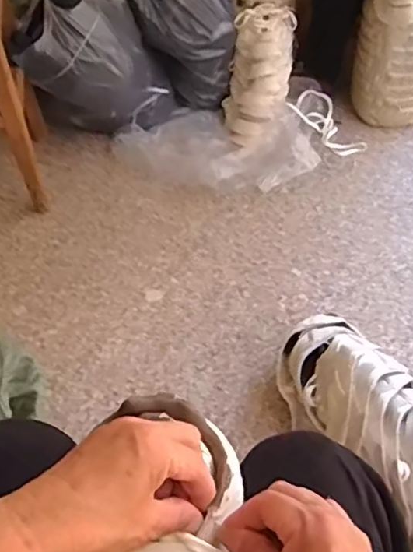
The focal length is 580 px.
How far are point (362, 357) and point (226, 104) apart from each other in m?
0.884

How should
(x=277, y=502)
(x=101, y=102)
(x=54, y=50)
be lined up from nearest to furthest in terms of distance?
(x=277, y=502)
(x=54, y=50)
(x=101, y=102)

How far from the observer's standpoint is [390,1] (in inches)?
49.82

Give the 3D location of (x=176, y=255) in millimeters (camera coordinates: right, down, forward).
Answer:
(-60, -41, 1211)

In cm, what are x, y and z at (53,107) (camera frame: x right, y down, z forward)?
(-37.6, -41.2, 146.8)

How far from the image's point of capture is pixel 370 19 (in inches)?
54.31

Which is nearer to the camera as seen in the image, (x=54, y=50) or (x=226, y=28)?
(x=54, y=50)

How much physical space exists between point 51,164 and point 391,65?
840 millimetres

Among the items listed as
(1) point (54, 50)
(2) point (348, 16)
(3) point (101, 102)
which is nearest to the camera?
(1) point (54, 50)

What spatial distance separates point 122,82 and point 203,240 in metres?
0.422

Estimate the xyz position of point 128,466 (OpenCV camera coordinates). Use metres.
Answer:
(-0.042, 0.103, 0.313)

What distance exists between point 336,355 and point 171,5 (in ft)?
3.153

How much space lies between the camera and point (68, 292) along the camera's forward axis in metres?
1.140

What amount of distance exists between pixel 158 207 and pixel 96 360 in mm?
424

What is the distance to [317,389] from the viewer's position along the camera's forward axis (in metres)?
0.867

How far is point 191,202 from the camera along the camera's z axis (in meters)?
1.327

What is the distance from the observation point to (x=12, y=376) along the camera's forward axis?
0.899 meters

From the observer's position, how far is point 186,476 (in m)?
0.344

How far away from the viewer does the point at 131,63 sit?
1335 mm

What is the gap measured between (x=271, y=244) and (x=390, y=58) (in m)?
0.555

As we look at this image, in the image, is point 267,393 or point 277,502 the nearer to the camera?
point 277,502

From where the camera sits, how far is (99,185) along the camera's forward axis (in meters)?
1.373

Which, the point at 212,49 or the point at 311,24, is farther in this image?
the point at 311,24
